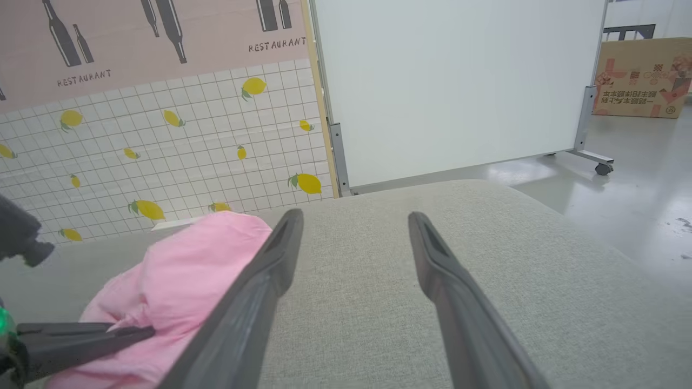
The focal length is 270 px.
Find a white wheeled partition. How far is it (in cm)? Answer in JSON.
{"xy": [454, 81], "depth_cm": 103.2}
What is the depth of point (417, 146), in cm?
112.9
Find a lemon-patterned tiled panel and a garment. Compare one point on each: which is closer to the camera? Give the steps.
Lemon-patterned tiled panel: pixel (162, 141), depth ≈ 85.8 cm
Garment: pixel (189, 265), depth ≈ 24.9 cm
Comparison: 24.9 < 85.8
Closer: garment
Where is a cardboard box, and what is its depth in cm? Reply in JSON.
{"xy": [640, 76], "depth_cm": 159.2}
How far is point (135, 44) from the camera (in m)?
0.740
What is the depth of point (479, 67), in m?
1.021
